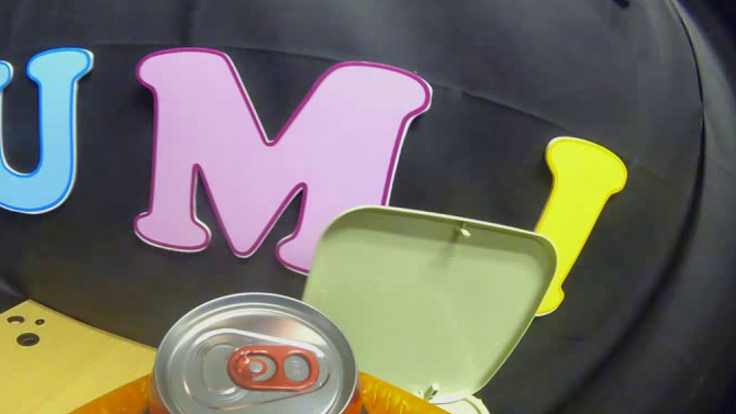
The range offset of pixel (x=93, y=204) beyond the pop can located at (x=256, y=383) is 32.3 centimeters.
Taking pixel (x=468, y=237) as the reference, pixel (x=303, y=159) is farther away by 16.4 centimeters.
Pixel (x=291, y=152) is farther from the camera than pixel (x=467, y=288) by 14.9 centimeters.
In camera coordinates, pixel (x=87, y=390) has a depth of 38.9 centimeters.
